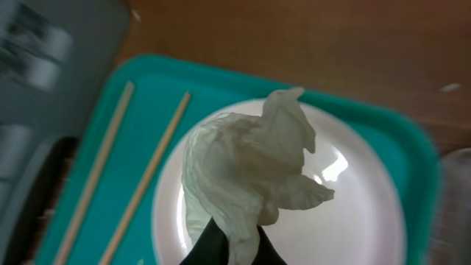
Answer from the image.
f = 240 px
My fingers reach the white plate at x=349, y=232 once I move 8.8 cm right, 7.4 cm down and 6.2 cm forward.
